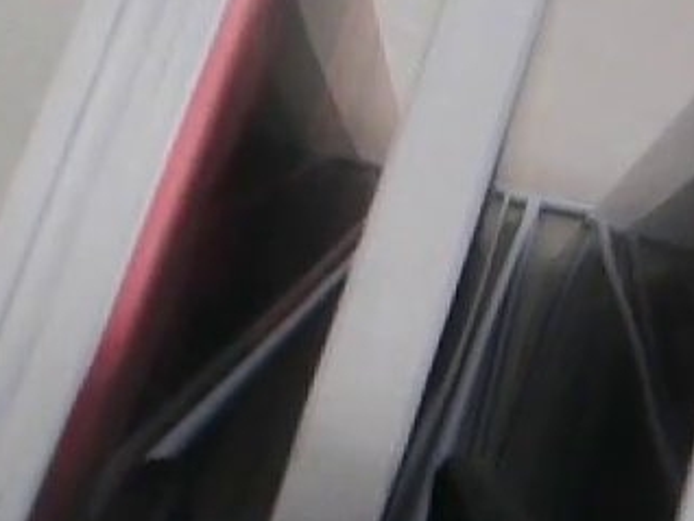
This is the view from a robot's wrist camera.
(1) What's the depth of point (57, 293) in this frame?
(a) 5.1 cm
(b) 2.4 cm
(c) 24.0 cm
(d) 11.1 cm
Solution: d
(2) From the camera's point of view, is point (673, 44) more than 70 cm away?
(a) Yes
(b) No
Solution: b
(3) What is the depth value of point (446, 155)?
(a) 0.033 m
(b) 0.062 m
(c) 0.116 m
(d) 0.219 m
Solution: c
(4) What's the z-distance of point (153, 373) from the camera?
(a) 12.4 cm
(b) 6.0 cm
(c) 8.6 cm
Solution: a
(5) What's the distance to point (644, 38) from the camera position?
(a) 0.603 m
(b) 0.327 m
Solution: b
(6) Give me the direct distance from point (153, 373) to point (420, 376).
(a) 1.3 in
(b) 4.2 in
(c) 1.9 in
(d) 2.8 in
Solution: a
